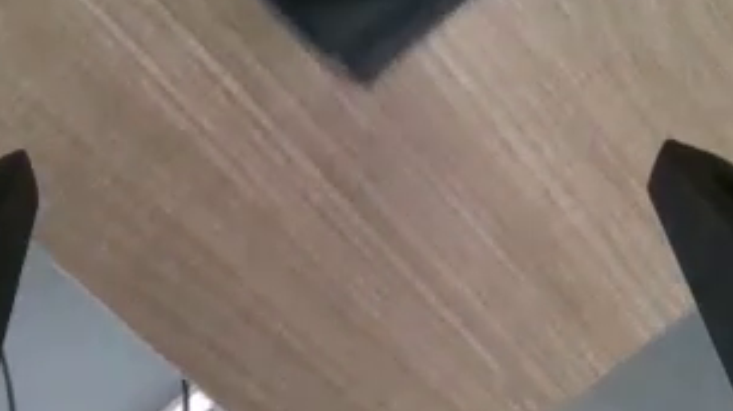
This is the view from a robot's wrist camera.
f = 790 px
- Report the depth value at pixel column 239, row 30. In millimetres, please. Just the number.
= 203
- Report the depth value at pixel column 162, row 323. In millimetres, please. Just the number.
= 235
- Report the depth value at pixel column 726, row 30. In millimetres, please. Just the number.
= 221
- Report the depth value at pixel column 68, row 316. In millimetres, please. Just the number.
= 1013
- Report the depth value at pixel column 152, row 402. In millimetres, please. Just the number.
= 1071
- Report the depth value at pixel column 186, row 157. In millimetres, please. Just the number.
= 213
